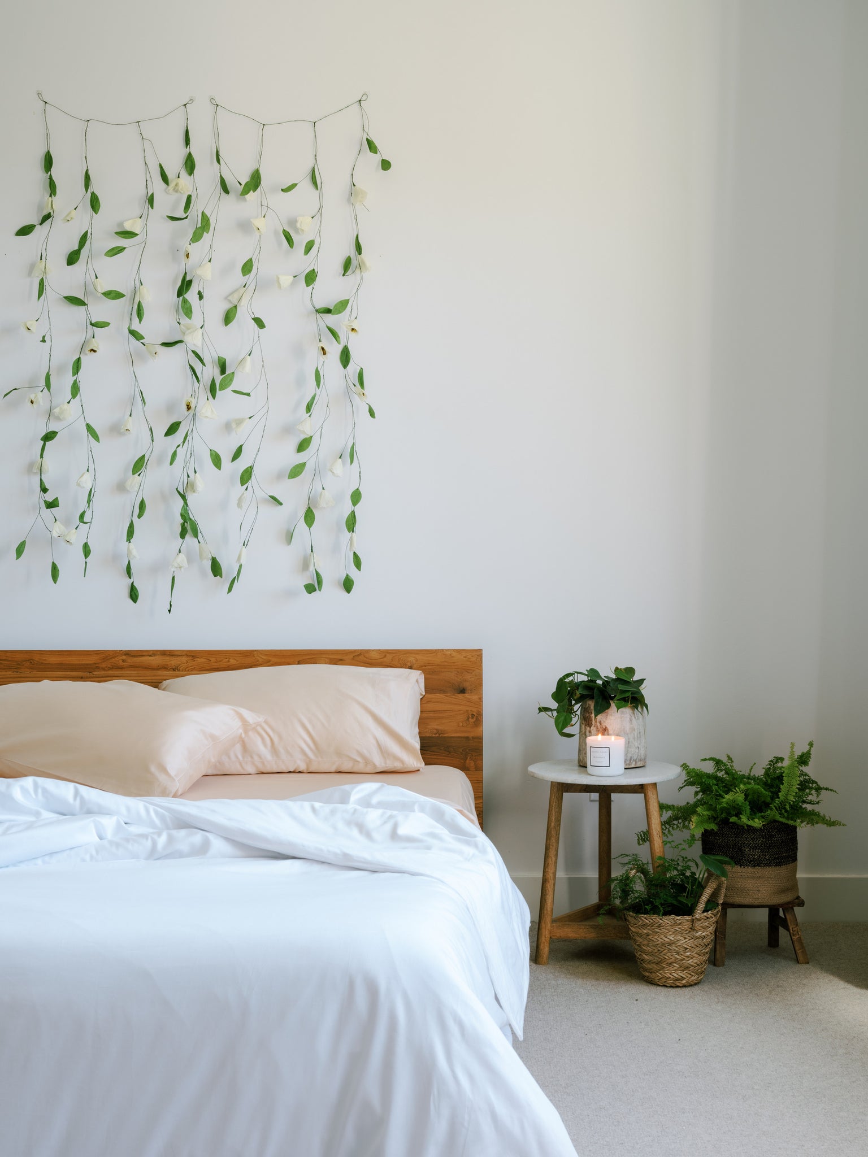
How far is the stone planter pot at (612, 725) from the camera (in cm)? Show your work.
Opposite edges: (579, 734), (646, 734)
Actual span: about 17.7 cm
Span in pixels = 646 - 579 = 67 px
Focal length: about 940 px
Depth = focal length * actual span / span in pixels = 940 * 17.7 / 67 = 248.3 cm
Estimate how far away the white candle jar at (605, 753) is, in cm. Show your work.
Opposite edges: (605, 735), (605, 777)
Actual span: about 10.5 cm
Span in pixels = 777 - 735 = 42 px
Depth = focal length * actual span / span in pixels = 940 * 10.5 / 42 = 235.0 cm
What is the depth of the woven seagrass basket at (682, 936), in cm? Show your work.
Opposite edges: (724, 878), (646, 979)
Actual span: about 30.2 cm
Span in pixels = sqrt((724 - 646)^2 + (979 - 878)^2) = 128 px
Depth = focal length * actual span / span in pixels = 940 * 30.2 / 128 = 221.8 cm
